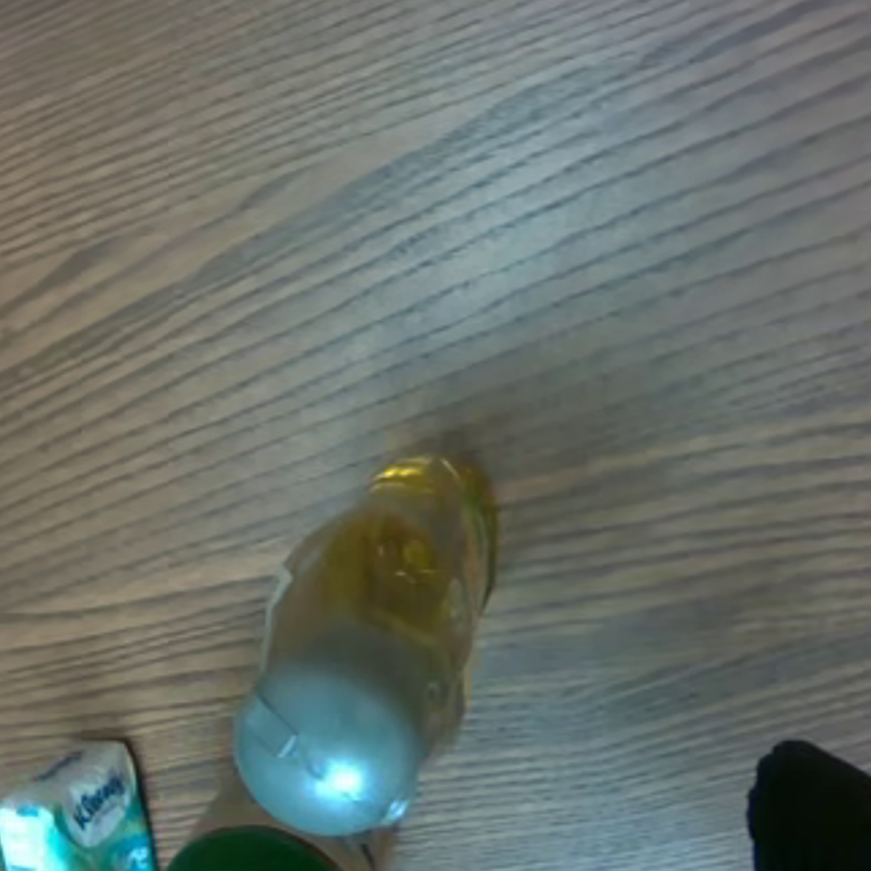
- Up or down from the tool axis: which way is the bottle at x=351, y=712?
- down
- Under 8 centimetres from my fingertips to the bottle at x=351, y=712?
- yep
